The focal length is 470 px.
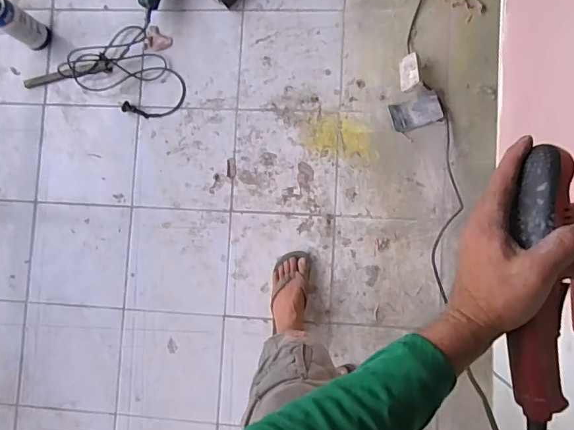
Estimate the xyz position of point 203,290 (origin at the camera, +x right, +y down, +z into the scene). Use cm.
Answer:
(-25.0, 22.7, 142.1)

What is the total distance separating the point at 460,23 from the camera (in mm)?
1353

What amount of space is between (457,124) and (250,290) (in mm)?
774

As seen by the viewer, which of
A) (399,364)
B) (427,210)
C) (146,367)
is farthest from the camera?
(146,367)

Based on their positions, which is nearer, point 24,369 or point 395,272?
point 395,272

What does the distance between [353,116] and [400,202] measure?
28.8cm

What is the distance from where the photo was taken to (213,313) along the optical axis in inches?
55.74

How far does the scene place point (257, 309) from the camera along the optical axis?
1.39m

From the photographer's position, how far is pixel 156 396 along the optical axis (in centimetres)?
146.0

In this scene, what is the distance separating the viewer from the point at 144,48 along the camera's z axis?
1.46m

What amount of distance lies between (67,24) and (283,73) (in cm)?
74.8

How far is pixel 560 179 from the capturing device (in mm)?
373

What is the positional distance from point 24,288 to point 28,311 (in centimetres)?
7.5

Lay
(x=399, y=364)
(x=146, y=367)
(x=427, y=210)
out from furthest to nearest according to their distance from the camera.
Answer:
1. (x=146, y=367)
2. (x=427, y=210)
3. (x=399, y=364)

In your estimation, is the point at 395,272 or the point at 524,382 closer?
the point at 524,382

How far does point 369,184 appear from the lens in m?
1.35

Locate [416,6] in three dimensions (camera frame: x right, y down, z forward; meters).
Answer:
(0.388, -0.627, 1.377)

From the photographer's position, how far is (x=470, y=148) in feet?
4.31

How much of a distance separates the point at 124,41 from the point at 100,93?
0.592 feet

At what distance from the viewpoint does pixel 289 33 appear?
141.6cm

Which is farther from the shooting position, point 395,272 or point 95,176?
point 95,176

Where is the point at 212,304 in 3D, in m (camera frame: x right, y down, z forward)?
(-0.223, 0.270, 1.415)

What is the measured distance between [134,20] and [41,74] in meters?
0.35
